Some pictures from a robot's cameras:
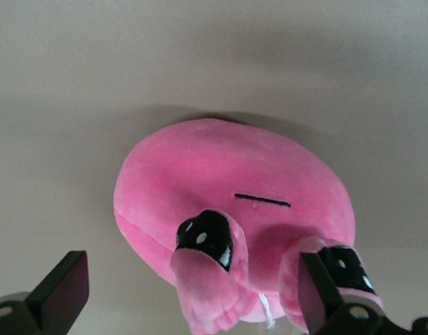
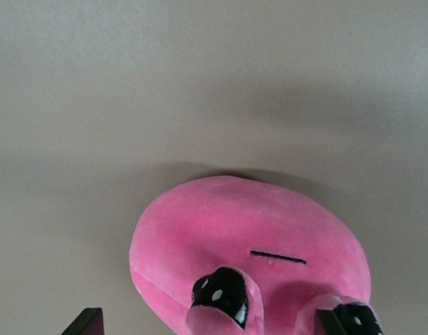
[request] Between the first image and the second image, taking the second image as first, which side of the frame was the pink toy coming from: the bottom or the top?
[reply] the bottom
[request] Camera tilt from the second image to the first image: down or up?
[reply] down
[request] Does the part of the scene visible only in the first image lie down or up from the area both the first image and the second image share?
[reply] down
